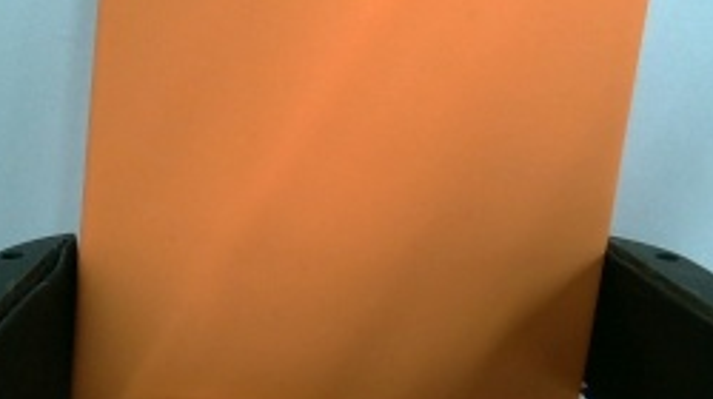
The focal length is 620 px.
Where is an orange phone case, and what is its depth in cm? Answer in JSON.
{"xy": [363, 78], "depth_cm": 7.8}
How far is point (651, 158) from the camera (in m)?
0.098
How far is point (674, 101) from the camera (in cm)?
9.7
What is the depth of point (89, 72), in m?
0.095
